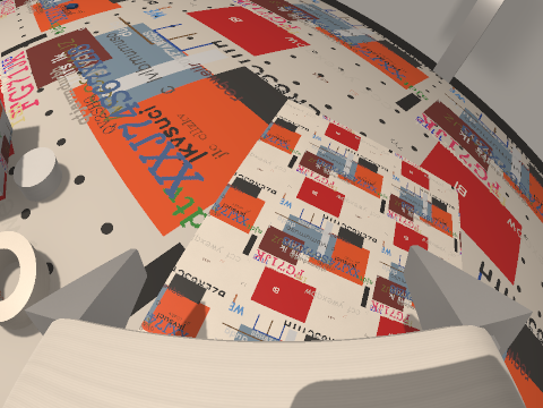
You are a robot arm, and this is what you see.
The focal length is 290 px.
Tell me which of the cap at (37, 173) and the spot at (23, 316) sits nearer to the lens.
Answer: Looks like the spot at (23, 316).
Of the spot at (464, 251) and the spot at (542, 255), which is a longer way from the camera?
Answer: The spot at (542, 255) is deeper.
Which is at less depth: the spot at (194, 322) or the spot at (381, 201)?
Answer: It looks like the spot at (194, 322) is nearer.
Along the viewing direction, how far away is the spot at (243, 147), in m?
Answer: 0.229 meters from the camera.
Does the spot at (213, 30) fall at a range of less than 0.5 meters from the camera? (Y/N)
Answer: Y
